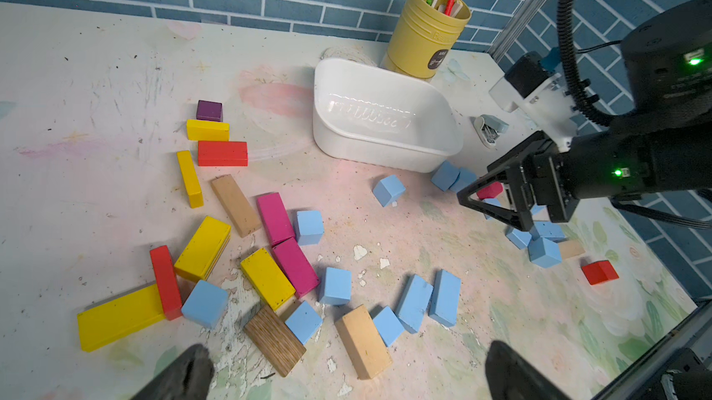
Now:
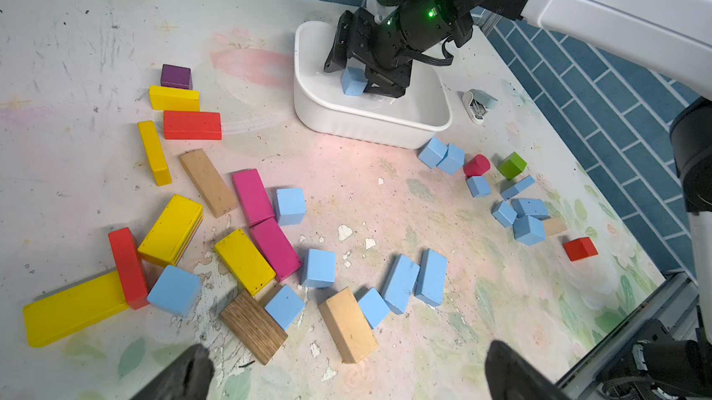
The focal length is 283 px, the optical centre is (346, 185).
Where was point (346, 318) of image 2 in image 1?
[362, 335]
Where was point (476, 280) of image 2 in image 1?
[491, 302]
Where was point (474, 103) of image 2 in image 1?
[486, 127]
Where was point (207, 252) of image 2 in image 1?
[234, 269]
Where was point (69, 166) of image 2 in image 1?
[118, 190]
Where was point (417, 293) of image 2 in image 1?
[431, 312]
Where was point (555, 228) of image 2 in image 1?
[572, 251]
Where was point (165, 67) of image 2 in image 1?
[200, 103]
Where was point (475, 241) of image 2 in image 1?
[488, 262]
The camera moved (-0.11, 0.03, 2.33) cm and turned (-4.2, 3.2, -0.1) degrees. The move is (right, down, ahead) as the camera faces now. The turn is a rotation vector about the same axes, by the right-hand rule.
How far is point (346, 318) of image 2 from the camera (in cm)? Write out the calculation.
Match in image 1: (362, 335)
Lens distortion: small, but non-square pixels can throw off triangulation
Depth by eye ≈ 27.2 cm
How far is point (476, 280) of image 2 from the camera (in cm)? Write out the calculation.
Match in image 1: (491, 302)
Lens distortion: small, but non-square pixels can throw off triangulation
Depth by eye ≈ 38.4 cm
